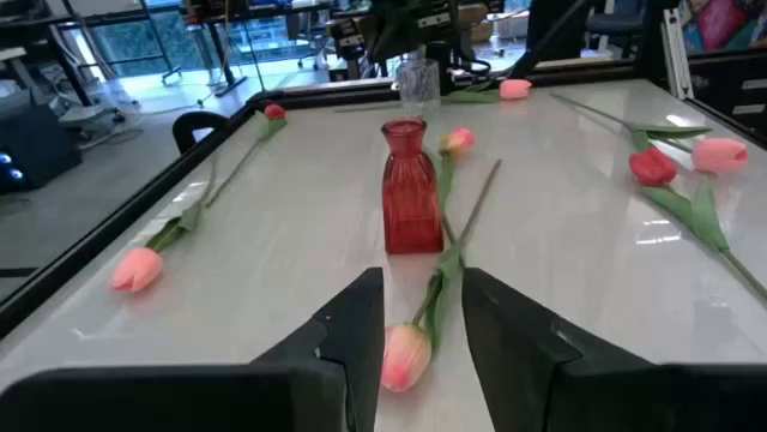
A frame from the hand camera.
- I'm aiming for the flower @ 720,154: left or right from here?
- Right.
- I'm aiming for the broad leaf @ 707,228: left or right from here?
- Right.
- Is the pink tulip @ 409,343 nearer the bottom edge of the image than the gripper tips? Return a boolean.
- True.
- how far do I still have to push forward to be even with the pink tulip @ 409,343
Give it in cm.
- 9.8 centimeters.
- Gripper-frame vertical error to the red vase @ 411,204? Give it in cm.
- Down: 4.5 centimeters.
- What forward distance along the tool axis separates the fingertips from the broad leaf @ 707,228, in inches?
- 8.0 inches.
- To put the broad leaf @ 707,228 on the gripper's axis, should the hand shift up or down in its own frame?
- Down.
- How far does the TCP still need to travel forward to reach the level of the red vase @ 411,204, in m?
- 0.216 meters.
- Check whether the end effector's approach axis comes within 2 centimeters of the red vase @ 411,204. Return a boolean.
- False
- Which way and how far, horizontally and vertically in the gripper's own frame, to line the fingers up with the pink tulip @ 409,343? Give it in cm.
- Right: 0.3 centimeters, down: 9.5 centimeters.
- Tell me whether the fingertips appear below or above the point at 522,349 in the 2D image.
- Above.
